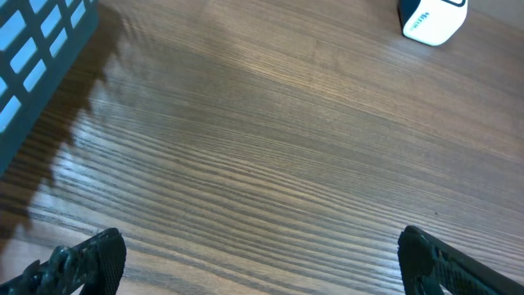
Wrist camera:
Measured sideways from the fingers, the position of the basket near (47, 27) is 15.9 cm left.
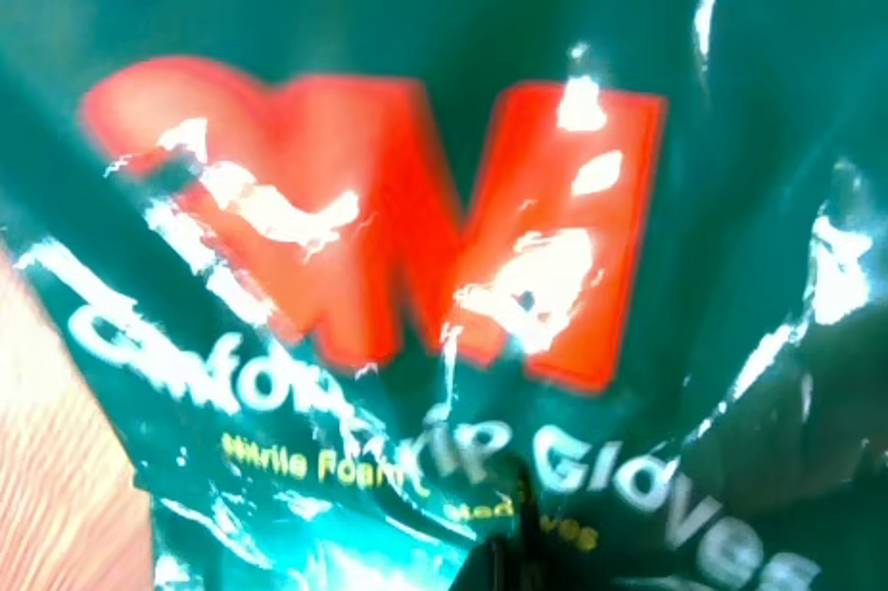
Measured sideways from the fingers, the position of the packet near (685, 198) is 2.3 cm right.
